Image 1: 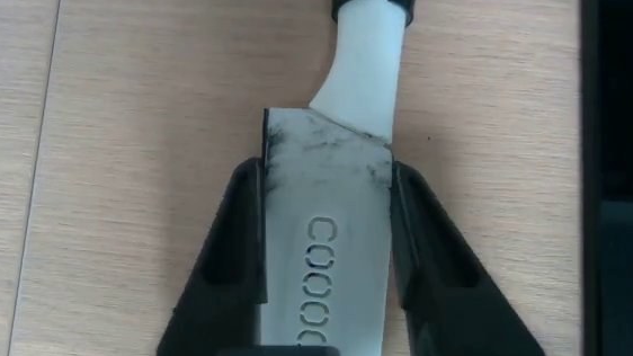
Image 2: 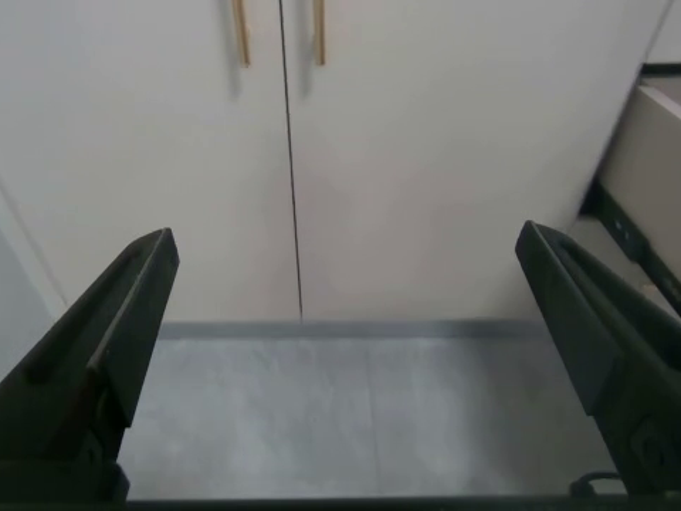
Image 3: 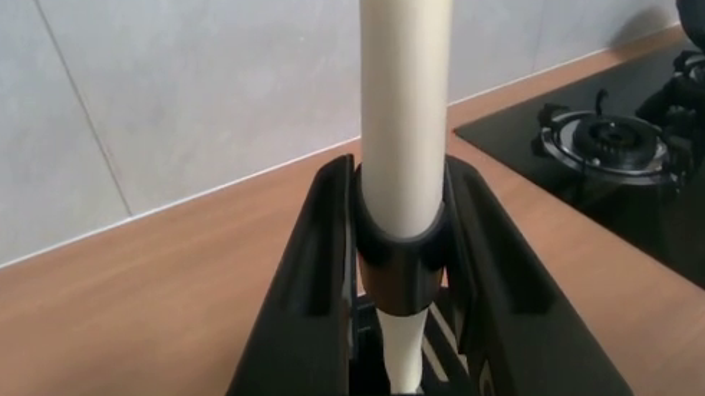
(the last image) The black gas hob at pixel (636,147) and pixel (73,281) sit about 74 cm from each other.
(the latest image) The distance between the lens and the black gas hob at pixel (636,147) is 65 cm.
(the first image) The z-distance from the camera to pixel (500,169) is 12 cm.
